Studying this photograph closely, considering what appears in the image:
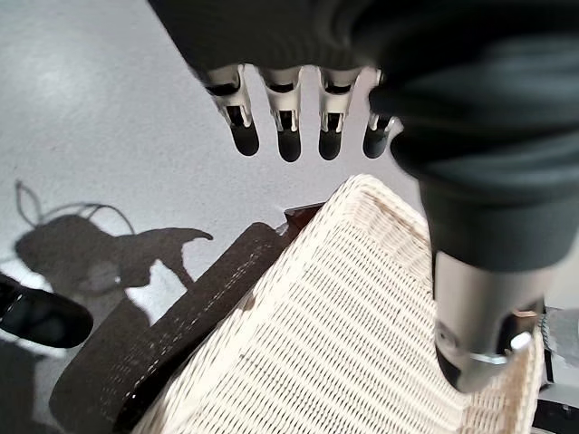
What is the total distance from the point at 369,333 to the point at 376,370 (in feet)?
0.147

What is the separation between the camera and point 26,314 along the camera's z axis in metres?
0.390

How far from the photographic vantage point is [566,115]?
47 mm

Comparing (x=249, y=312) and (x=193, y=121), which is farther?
(x=193, y=121)

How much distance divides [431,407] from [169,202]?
1.682 ft

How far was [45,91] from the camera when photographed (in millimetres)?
484

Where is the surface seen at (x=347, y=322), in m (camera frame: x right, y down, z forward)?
(0.076, 0.137, 0.361)

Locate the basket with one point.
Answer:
[362,326]

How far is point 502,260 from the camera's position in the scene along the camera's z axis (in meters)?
0.061

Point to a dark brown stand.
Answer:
[162,335]

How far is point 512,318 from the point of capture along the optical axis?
70mm

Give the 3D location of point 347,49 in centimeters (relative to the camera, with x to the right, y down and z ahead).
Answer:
(1.3, -3.8, 6.7)

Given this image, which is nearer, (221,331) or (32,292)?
(221,331)

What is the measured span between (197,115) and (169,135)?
0.213 feet

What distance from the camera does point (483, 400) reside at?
0.379 metres

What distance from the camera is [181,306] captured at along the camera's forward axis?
47.5cm

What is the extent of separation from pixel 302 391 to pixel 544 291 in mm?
307

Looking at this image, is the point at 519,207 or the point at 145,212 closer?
the point at 519,207

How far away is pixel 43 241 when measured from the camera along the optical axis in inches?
17.17
